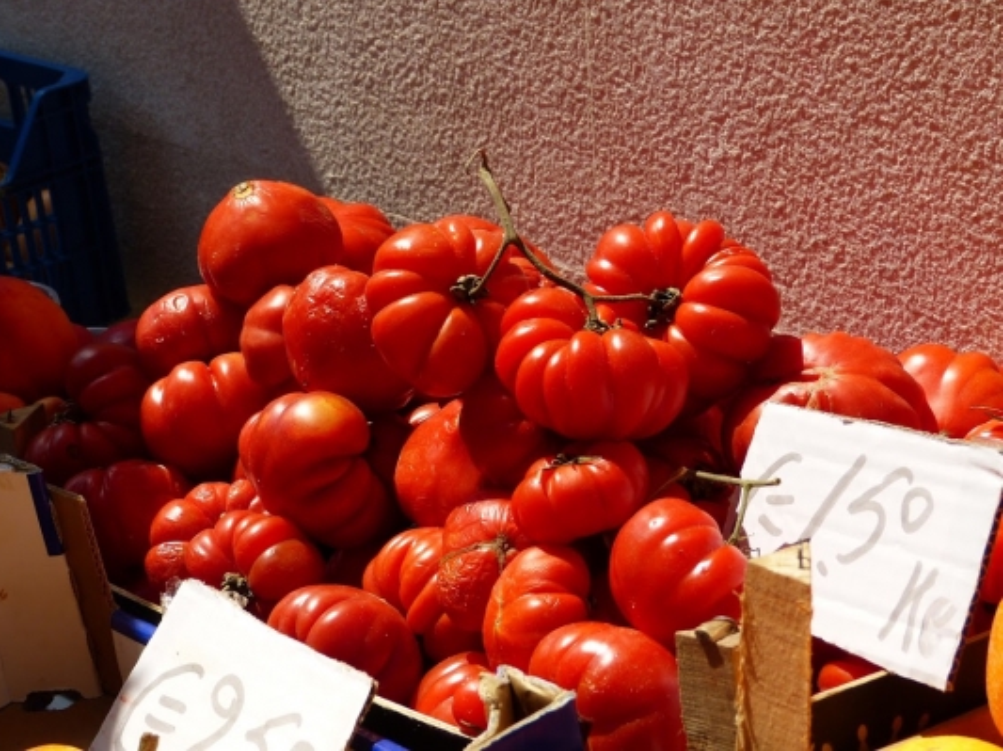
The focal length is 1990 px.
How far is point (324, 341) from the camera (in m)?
1.10
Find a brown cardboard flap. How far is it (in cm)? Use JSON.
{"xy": [89, 582], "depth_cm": 108.8}
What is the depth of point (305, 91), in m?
1.64
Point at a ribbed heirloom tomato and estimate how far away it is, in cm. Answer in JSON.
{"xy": [693, 296], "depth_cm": 105.1}
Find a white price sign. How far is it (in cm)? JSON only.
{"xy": [877, 531], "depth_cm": 90.5}
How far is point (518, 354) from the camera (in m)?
1.02
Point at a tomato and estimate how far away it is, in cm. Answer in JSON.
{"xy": [828, 386], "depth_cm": 102.0}
